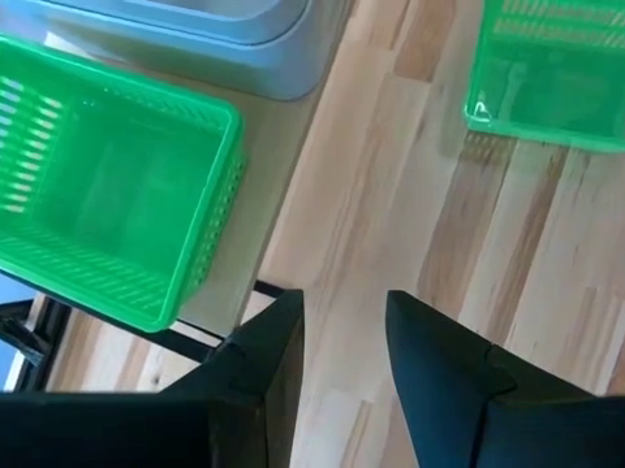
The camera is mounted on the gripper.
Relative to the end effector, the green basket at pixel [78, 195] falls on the left.
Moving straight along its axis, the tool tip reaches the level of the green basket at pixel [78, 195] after 16.7 cm.
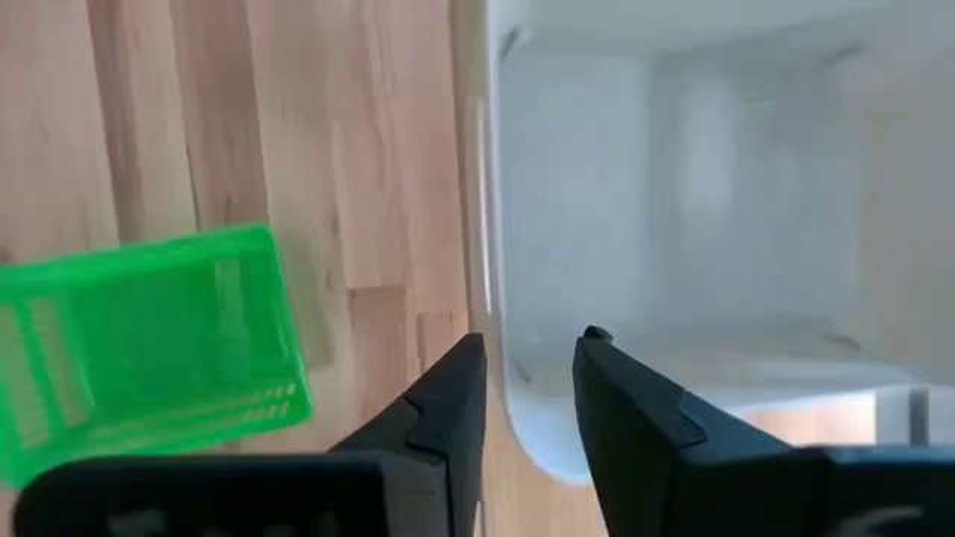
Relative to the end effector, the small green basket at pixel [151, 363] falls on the left.
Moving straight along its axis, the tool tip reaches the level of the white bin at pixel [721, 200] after 11.3 cm.
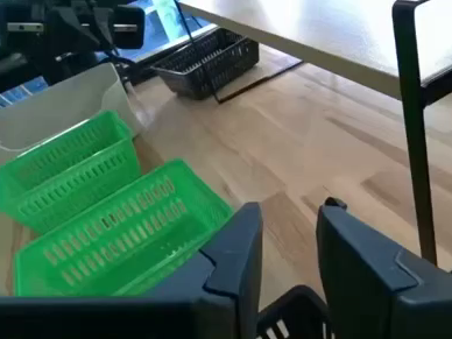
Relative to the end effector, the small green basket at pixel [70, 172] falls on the left.
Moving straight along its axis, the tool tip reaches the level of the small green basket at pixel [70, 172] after 26.0 cm.
